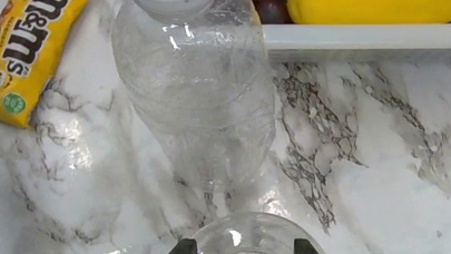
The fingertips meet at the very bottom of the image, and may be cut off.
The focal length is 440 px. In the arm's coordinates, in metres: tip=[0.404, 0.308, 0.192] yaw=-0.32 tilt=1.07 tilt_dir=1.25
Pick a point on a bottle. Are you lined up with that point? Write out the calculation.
Bottle: pixel (193, 67)
Where the gripper would land, going straight down: (246, 250)
Gap right in the picture ~ -0.021 m
Gap up in the picture ~ 0.074 m
Picture right, in the arm's axes = (cos(yaw), sin(yaw)) = (cos(-0.32), sin(-0.32)) = (0.949, -0.315)
Picture up, in the arm's axes = (-sin(yaw), cos(yaw)) = (0.315, 0.949)
Move = gap right * picture right + gap up * picture up = -0.021 * (0.949, -0.315) + 0.074 * (0.315, 0.949) = (0.003, 0.077) m
Target = tip + move = (0.404, 0.308) + (0.003, 0.077) = (0.407, 0.385) m
Length of the move = sqrt(0.003**2 + 0.077**2) = 0.077 m
Lined up (within 0.02 m)? 0.077 >= 0.02, so no
